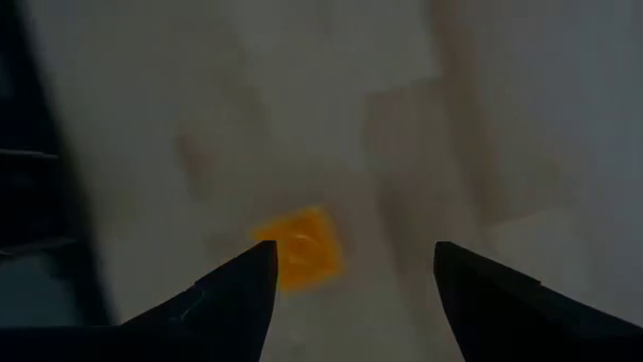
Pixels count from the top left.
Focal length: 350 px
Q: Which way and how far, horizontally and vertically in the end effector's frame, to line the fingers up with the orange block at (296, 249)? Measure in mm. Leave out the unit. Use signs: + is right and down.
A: [-24, 22]
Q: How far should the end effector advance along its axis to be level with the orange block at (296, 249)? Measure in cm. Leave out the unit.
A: 4.1
